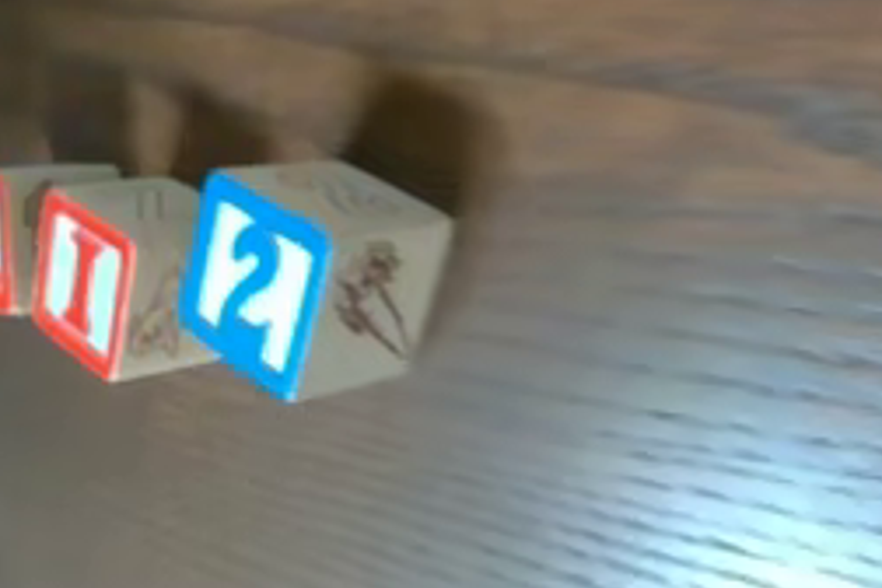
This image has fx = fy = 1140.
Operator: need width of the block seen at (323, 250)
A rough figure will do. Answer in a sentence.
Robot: The width across the block seen at (323, 250) works out to 40 mm.
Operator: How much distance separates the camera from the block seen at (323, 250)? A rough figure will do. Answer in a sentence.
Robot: The z-distance from the camera to the block seen at (323, 250) is 170 mm.
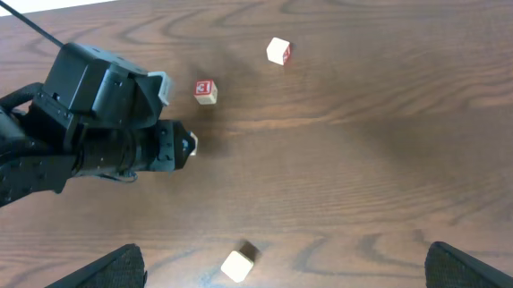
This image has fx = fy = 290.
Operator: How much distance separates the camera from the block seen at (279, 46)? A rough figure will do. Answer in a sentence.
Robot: The z-distance from the camera to the block seen at (279, 46) is 497 mm.
